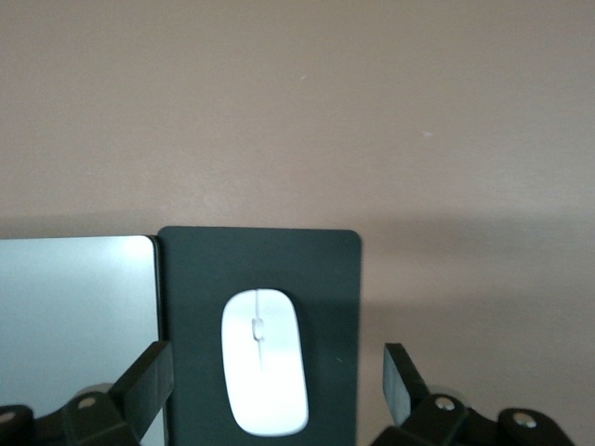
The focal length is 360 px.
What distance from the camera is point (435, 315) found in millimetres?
272

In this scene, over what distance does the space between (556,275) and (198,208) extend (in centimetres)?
27.6

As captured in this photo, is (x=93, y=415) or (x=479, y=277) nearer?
(x=93, y=415)

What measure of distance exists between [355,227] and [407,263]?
48 millimetres

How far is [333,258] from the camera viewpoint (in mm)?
277

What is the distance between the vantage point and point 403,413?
0.395ft

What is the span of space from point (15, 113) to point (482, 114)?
0.371 metres

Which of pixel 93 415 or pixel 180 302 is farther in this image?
pixel 180 302

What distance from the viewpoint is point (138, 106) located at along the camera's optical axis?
0.938 feet

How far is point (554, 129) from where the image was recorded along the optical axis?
0.858ft

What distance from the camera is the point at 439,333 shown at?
0.273m

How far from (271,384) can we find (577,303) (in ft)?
0.769

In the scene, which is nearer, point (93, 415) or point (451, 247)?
point (93, 415)

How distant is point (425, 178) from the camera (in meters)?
0.270

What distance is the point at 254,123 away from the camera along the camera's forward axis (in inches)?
10.98

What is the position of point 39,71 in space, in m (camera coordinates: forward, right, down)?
(0.291, -0.213, -0.127)

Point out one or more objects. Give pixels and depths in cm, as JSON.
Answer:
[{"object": "white mouse", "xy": [265, 362], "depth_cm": 26.8}]

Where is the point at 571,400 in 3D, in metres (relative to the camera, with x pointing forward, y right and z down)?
(0.266, 0.202, 0.130)
